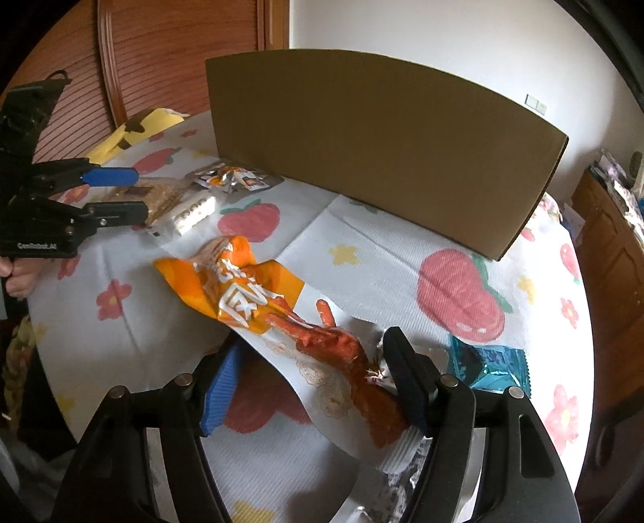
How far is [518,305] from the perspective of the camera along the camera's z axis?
143mm

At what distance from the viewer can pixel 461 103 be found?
0.351 feet

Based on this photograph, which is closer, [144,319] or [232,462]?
[232,462]

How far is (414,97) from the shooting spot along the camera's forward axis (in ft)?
0.394

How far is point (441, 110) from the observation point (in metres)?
0.117

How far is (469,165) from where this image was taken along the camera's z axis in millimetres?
133

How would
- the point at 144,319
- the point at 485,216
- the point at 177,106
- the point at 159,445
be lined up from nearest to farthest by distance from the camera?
the point at 159,445 < the point at 144,319 < the point at 485,216 < the point at 177,106

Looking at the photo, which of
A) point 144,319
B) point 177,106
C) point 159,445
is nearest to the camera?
point 159,445

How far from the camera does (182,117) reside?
0.517 m

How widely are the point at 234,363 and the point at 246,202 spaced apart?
14.5 cm

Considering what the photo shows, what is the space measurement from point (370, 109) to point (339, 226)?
0.090 meters

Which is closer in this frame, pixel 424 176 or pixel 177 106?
pixel 424 176

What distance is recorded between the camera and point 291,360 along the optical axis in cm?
10.2

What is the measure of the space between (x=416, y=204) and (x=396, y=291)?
76mm

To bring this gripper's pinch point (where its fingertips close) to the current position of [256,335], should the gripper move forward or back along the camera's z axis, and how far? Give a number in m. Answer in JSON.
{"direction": "back", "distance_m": 0.024}

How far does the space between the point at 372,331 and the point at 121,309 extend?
0.160m

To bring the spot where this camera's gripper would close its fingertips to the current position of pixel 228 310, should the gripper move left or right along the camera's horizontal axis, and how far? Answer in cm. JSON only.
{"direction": "left", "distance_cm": 4.2}

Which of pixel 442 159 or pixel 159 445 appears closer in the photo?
pixel 159 445

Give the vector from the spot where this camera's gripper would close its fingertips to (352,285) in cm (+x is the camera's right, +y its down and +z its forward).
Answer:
(2.2, -2.5, 2.2)

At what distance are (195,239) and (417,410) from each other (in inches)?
6.89

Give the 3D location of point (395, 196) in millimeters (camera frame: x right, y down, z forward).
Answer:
(63, -55, 184)

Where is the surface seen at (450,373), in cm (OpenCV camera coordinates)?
(7.1, 5.6, 10.9)

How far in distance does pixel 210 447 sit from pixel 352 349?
0.084 meters

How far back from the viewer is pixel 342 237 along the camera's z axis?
0.177m

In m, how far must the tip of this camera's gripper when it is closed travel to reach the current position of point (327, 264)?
0.050

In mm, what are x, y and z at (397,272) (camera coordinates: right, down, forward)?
(54, 4, 159)

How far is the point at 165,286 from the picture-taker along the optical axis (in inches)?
5.61
